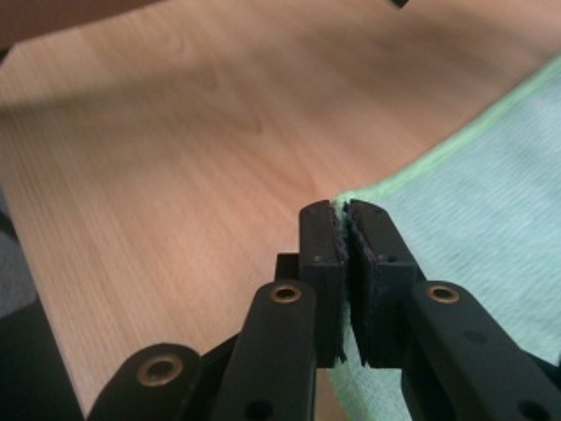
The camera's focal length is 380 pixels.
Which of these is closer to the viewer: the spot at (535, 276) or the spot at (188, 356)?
The spot at (188, 356)
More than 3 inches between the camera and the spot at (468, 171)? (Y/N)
Y
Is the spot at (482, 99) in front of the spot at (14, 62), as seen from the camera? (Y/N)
Y
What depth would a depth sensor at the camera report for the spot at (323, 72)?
7.5 inches
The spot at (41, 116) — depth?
7.3 inches
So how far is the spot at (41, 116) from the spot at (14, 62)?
2.1 inches
